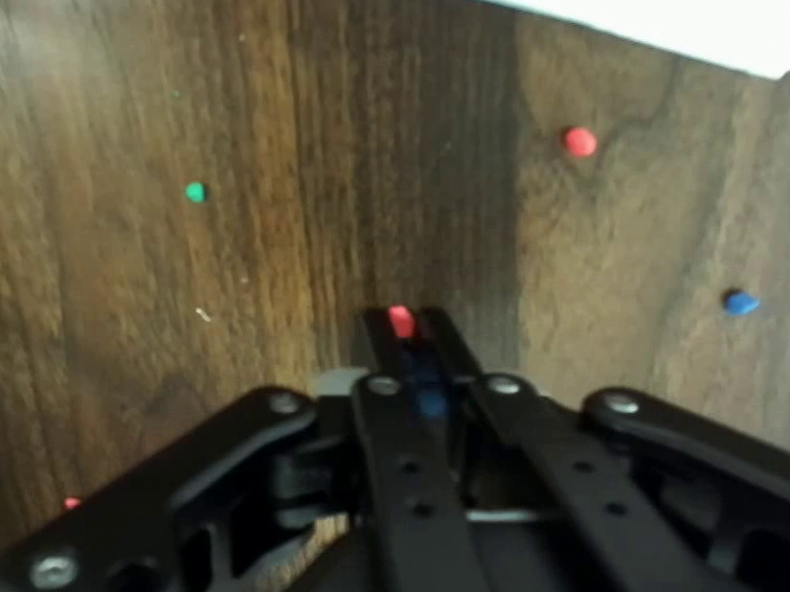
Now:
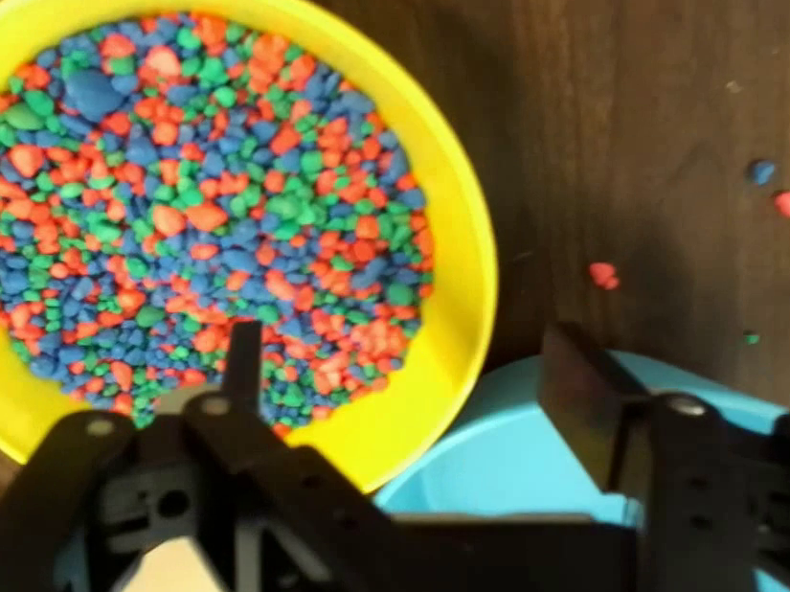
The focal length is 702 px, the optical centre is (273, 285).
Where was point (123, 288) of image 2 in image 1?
out of view
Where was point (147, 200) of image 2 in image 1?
out of view
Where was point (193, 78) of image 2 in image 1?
out of view
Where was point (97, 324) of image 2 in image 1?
out of view
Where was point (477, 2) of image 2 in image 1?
out of view
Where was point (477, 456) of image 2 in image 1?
out of view
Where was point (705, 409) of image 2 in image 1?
on the gripper
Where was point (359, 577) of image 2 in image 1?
on the gripper
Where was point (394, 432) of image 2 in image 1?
out of view
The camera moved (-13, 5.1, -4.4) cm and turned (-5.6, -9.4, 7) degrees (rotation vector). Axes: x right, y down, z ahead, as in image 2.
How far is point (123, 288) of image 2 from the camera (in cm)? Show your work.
In image 1: out of view, so can't triangulate
Estimated depth ≈ 24.2 cm
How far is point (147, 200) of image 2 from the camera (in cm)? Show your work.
In image 1: out of view, so can't triangulate
Estimated depth ≈ 21.6 cm
